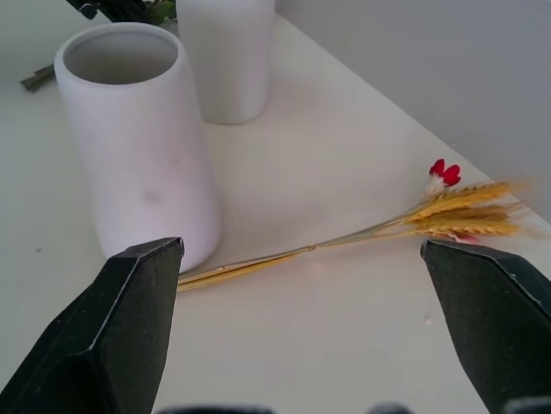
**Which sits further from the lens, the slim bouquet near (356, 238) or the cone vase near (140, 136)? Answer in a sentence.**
Depth comparison of the cone vase near (140, 136) and the slim bouquet near (356, 238): the farther is the slim bouquet.

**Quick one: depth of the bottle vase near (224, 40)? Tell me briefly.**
The depth of the bottle vase near (224, 40) is 296 millimetres.

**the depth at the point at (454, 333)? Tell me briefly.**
The point at (454, 333) is at a depth of 88 millimetres.

